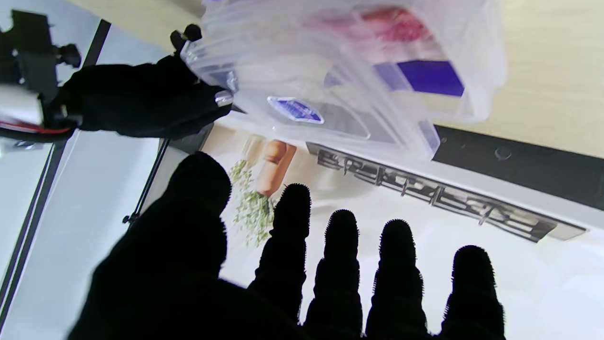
Operator: If I'm looking through this camera, how far away is the surface at (512,306)? Round it.
Robot: ~14 inches
Operator: What distance separates the surface at (530,104) from the camera? Round it.
Robot: ~11 inches
Operator: Report the depth value at the surface at (226,97). Round it.
Robot: ~10 inches
Operator: How far into the scene is the surface at (367,218), counting from the camera? Round it.
Robot: ~20 inches
Operator: I'd like the distance from the camera to the surface at (430,289). Round it.
Robot: ~16 inches
Operator: i need the depth for the surface at (274,185)
Round it.
Robot: ~24 inches
Operator: Estimate how far from the lens the surface at (255,245) is. Round it.
Robot: ~23 inches
